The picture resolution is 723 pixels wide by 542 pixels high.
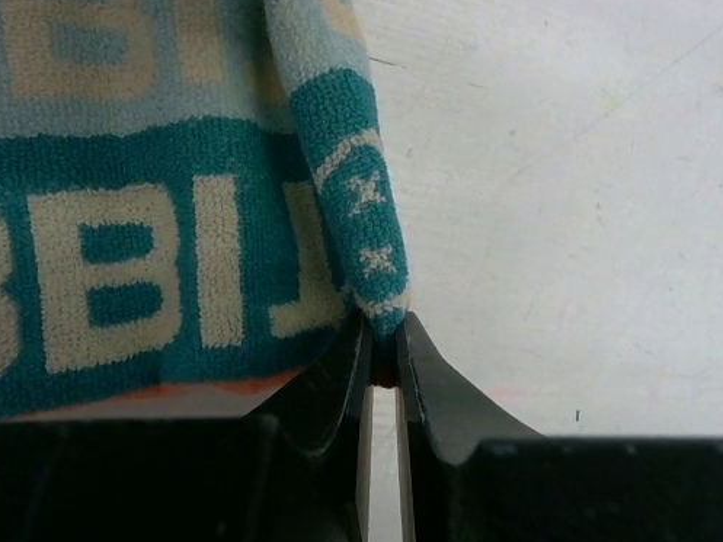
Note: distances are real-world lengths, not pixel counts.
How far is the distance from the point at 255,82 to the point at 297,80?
2.3cm

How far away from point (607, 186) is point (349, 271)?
4.70 inches

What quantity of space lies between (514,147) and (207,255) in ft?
0.356

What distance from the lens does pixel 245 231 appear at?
15.3 cm

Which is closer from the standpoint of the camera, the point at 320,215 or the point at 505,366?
the point at 320,215

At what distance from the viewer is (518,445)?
0.109 feet

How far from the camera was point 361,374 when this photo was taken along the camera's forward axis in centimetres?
10.3

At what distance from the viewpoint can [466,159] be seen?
0.614 ft

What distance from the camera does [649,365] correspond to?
21.8cm

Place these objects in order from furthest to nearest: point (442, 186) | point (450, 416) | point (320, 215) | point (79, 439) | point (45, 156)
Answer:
point (442, 186), point (320, 215), point (45, 156), point (450, 416), point (79, 439)

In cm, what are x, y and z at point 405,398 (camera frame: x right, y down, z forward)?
(0.7, 2.1, 9.4)

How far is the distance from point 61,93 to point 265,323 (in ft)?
0.246

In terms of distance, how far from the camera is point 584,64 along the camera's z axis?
20.2 cm

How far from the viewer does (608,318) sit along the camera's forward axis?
0.210 metres

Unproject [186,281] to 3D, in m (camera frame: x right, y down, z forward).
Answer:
(-0.045, 0.003, 0.152)

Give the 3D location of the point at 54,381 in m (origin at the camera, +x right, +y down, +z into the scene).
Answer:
(-0.074, 0.027, 0.142)

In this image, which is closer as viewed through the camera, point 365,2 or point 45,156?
point 45,156

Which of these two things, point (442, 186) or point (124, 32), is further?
point (442, 186)

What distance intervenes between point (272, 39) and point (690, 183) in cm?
17.6

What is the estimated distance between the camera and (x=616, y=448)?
0.033 meters

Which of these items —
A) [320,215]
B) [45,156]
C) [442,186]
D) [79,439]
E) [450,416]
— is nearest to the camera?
[79,439]

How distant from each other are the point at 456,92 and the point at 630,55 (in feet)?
0.259

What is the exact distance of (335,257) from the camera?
0.519 feet
